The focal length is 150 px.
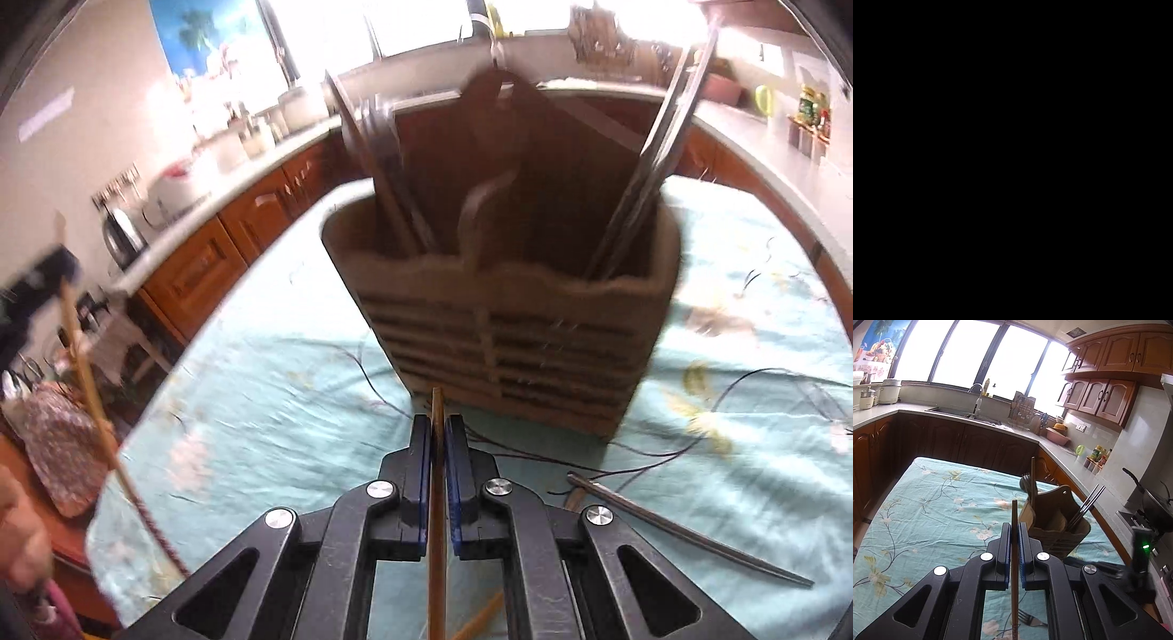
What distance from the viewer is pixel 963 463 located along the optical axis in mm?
1404

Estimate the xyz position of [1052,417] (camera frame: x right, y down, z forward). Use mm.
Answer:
(547, -889, 1972)

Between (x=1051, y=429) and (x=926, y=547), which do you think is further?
(x=1051, y=429)

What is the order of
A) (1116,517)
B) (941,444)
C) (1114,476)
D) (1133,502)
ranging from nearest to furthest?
(1116,517), (1133,502), (1114,476), (941,444)

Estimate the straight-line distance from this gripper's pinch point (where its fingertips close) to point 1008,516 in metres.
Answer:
0.306

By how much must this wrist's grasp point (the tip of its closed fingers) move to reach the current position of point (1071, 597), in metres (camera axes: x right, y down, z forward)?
(0.023, 0.007, -0.083)

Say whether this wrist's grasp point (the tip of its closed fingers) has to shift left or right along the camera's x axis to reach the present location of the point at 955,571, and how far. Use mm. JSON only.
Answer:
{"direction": "left", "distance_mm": 32}

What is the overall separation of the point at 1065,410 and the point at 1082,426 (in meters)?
0.509

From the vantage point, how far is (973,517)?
378 mm

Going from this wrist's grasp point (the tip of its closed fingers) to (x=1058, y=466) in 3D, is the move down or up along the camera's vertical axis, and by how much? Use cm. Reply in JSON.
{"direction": "up", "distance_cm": 14.2}

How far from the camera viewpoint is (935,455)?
1.295 meters

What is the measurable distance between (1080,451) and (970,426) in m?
1.004

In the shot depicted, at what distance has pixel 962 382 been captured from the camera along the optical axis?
1574 mm

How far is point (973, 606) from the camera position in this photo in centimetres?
4.2

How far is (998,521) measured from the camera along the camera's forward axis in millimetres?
396

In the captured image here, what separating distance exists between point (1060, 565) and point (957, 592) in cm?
5.3

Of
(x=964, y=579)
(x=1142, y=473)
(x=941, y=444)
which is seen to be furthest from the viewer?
(x=941, y=444)

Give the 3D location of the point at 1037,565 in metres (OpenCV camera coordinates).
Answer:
(0.014, 0.046, 0.072)

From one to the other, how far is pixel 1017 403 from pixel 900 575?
170.4 cm

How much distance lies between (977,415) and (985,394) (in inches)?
10.69

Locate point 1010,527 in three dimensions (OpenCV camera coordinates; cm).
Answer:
(-0.2, 3.6, 11.2)

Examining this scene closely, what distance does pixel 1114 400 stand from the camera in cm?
88.3

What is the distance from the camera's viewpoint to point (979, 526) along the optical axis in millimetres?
361

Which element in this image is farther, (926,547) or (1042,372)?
(1042,372)

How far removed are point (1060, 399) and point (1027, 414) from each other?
0.513m

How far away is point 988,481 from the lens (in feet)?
1.807

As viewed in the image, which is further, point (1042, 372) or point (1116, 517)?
point (1042, 372)
